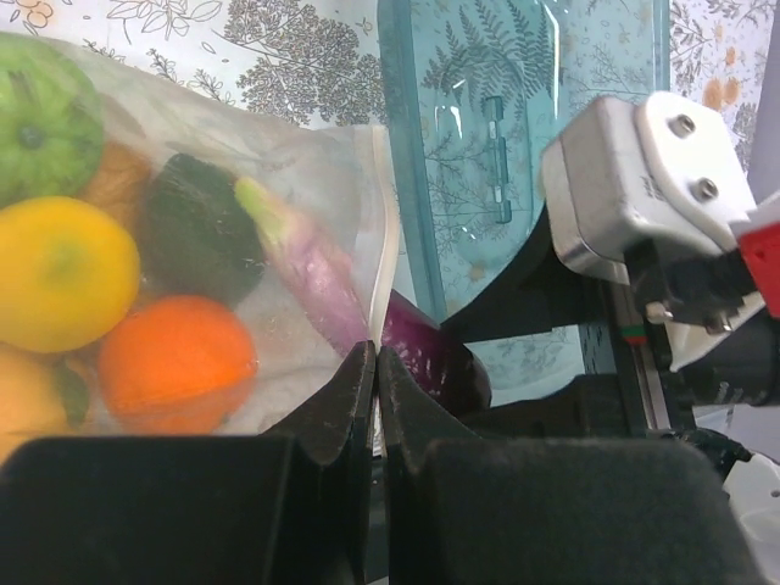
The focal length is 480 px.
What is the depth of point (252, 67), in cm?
30.0
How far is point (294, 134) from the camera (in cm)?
32.1
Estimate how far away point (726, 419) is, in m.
0.719
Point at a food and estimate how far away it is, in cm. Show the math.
Position in the image: (177, 365)
Edges: (99, 365), (256, 365)
Apparent size = 256 - 99 = 157 px
True size ≈ 7.7 cm
Depth = focal length · true size / apparent size = 480 · 7.7 / 157 = 23.5 cm
